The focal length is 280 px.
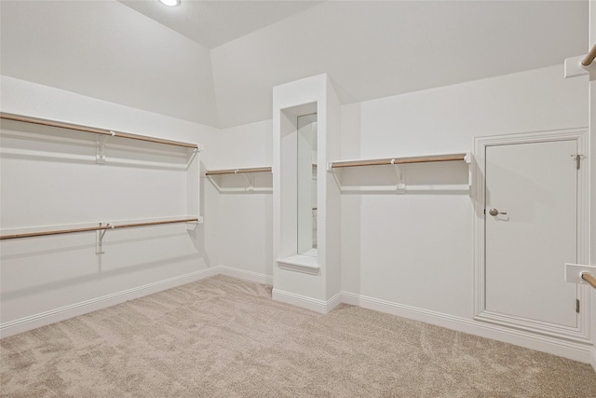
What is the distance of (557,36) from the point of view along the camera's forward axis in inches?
79.7

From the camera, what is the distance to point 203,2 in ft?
7.85

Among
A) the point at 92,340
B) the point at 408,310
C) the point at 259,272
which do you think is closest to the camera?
the point at 92,340

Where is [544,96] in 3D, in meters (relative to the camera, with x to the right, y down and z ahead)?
(1.89, -0.79, 2.19)

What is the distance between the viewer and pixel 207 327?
2539 millimetres

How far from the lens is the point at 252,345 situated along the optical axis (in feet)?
7.36

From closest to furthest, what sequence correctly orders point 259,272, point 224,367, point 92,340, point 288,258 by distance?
point 224,367, point 92,340, point 288,258, point 259,272

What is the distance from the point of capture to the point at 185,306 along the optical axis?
3023 millimetres

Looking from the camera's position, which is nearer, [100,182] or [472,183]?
[472,183]

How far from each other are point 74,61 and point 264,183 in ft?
7.30

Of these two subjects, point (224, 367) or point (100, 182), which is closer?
point (224, 367)

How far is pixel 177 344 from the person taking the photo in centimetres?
226

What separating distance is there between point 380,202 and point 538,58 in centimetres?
166

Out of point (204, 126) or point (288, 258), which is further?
point (204, 126)

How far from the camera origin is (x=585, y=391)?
175cm

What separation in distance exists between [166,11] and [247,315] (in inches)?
113

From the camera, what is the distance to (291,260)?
3.15 meters

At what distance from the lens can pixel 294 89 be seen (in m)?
3.07

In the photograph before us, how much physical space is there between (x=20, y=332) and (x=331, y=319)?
107 inches

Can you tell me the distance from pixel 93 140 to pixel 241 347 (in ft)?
8.14

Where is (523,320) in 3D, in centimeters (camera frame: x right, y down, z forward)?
(180, 96, 226)

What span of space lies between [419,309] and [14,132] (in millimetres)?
3927

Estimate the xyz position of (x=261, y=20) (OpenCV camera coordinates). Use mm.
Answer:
(-339, -1637, 2617)
